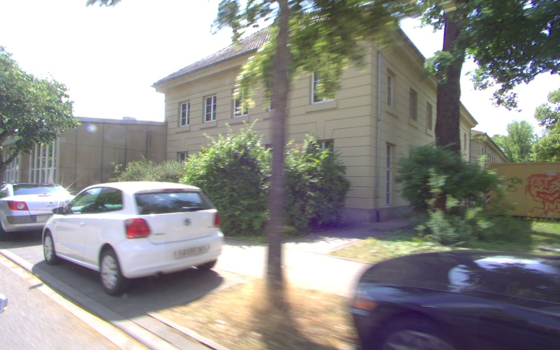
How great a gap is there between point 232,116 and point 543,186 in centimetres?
1545

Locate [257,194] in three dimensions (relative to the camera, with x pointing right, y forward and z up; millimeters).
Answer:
(-660, 9217, -554)

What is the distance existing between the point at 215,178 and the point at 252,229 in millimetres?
1869

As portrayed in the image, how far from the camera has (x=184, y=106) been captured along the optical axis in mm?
22337

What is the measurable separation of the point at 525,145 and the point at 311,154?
3243 inches

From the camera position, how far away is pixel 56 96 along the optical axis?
13.4 meters

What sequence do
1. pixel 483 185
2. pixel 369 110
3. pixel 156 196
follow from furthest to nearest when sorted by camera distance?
1. pixel 369 110
2. pixel 483 185
3. pixel 156 196

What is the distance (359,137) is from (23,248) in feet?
35.5

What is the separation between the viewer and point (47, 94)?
1172cm

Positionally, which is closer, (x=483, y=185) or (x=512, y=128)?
(x=483, y=185)

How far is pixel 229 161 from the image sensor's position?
892 centimetres

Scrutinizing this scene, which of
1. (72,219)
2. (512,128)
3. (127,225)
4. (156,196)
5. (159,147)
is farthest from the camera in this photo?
(512,128)

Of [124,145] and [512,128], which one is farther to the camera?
[512,128]

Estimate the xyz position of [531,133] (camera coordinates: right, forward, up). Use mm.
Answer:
(59873, 73824, 9543)

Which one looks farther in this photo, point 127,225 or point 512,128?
point 512,128

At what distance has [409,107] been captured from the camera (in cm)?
1661

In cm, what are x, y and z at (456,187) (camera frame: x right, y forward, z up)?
(476, 838, -32)

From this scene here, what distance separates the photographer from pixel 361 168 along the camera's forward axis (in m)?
12.4

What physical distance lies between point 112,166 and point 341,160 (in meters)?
13.6

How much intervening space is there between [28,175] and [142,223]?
23744 mm

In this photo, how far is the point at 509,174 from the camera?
15.0m

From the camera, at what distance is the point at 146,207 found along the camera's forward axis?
4.20 meters

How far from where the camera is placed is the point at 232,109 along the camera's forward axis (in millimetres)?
17508
